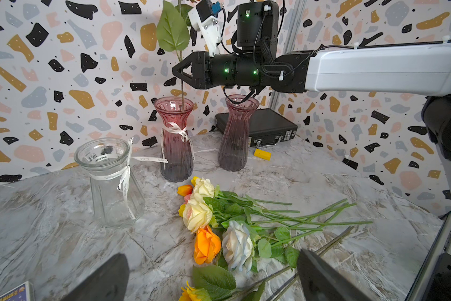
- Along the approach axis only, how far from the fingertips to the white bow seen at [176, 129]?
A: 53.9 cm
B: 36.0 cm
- B: 36.0 cm
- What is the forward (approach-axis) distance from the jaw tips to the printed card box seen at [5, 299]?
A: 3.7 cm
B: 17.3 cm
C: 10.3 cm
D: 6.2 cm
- C: 10.3 cm
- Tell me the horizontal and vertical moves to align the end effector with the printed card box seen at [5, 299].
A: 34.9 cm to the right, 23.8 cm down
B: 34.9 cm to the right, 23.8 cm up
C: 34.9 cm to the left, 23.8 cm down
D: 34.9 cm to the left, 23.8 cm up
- C: 34.9 cm to the left, 23.8 cm down
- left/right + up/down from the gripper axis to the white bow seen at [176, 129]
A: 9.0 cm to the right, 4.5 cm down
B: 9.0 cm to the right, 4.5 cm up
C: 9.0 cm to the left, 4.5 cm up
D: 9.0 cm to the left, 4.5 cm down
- D: 9.0 cm to the left, 4.5 cm down
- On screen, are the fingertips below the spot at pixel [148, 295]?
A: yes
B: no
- B: no
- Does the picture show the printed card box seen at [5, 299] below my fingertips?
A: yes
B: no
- A: yes
